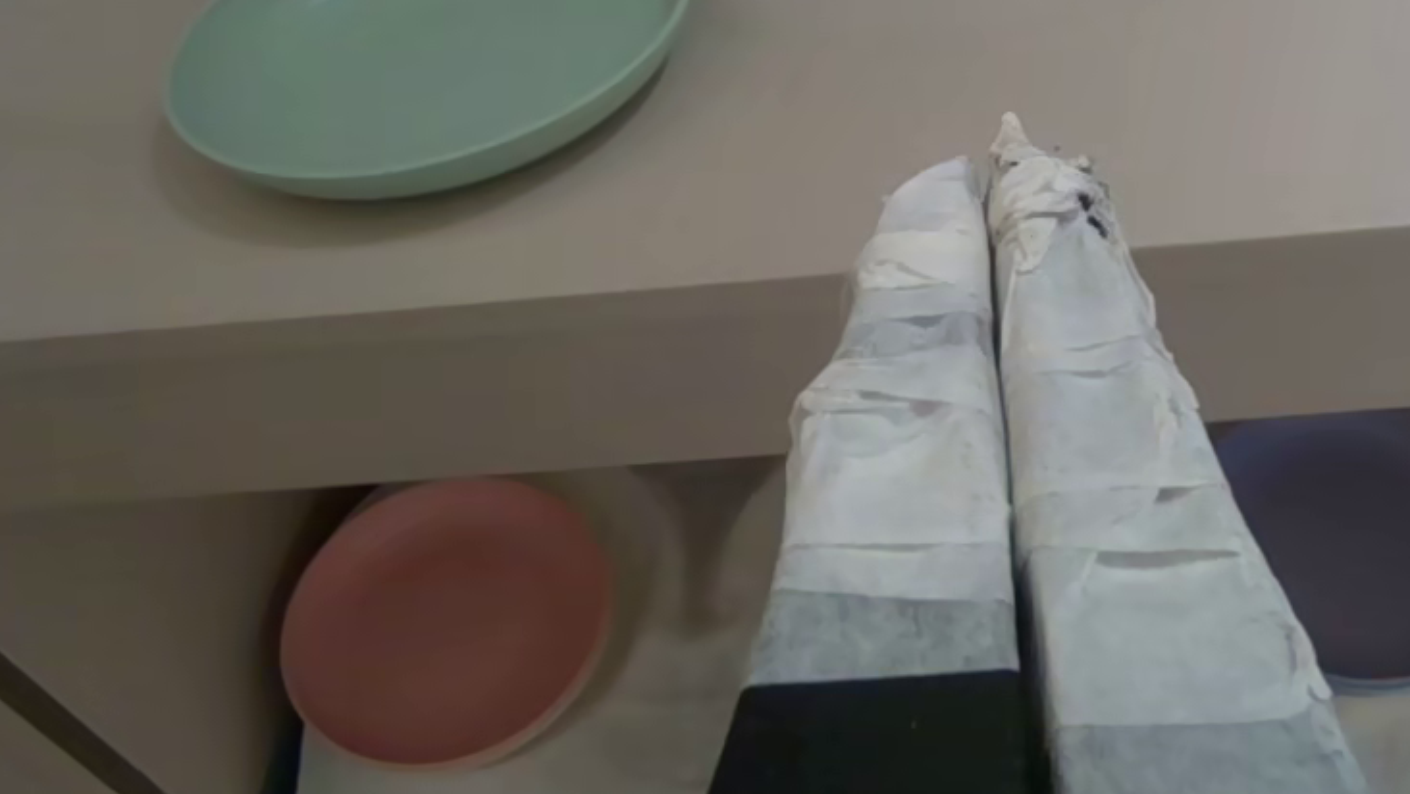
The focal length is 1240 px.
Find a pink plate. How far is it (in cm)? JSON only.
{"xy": [455, 590], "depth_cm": 76.2}
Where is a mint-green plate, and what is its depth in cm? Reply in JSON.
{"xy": [438, 41], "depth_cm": 46.2}
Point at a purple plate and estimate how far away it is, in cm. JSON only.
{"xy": [1380, 498], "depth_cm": 72.5}
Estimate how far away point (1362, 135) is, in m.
0.379
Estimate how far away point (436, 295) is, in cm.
36.9
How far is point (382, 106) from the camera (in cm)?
43.6
